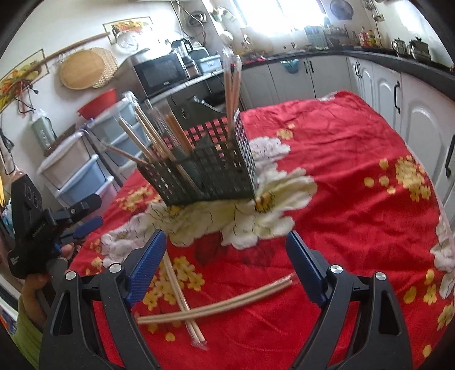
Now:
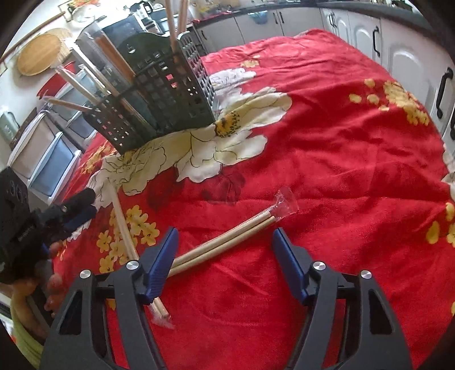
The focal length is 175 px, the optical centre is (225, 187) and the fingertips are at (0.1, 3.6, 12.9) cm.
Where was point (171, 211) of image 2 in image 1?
[216, 268]
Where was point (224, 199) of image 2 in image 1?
[258, 264]
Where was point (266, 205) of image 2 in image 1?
[288, 272]
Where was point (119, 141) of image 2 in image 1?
[166, 195]
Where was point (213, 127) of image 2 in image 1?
[253, 204]
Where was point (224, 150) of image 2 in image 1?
[261, 225]
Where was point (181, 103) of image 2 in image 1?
[229, 179]
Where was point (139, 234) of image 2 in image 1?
[186, 280]
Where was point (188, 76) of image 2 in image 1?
[238, 161]
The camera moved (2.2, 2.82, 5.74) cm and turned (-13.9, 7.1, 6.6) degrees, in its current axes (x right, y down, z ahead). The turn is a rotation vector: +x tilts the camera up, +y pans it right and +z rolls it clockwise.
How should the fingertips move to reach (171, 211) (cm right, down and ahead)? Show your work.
Match in image 1: (216, 268)
Lens distortion: small
Corrected for the turn = (216, 268) rotated by (13.9, -7.1, -6.6) degrees = (202, 223)
Disparity in x = 202 - 171 = 31 px
Pixels from centre = 202 - 225 = -23 px
Depth = (focal length · move right - pixels from centre · move ahead) / disparity = (175 · 2.2 - (-23) · 5.74) / 31 = (385 - (-132.02)) / 31 = 517.02 / 31 = 16.7 cm
Right of the camera ≈ -5.4 cm
Down from the camera ≈ 2.4 cm
From the fingertips = (right, down, depth) - fingertips = (-5.4, 2.4, 16.7) - (0.1, 3.6, 12.9) = (-5.5, -1.2, 3.8) cm
Between the fingers? no
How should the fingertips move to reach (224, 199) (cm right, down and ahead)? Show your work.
Match in image 1: (258, 264)
Lens distortion: too large to triangulate
Depth ≈ 14.6 cm
Right of the camera = (x - centre x) · depth / focal length = (224 - 225) · 14.6 / 175 = -0.1 cm
Down from the camera = (y - centre y) · depth / focal length = (199 - 187) · 14.6 / 175 = 1.0 cm
From the fingertips = (right, down, depth) - fingertips = (-0.1, 1.0, 14.6) - (0.1, 3.6, 12.9) = (-0.2, -2.6, 1.7) cm
Between the fingers? no
